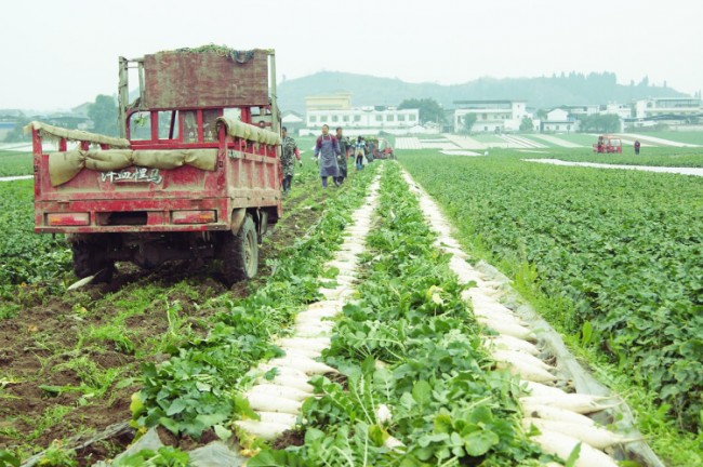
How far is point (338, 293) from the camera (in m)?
7.910
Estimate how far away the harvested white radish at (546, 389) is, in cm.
477.0
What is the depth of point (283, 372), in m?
5.141
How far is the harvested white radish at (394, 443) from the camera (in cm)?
386.6
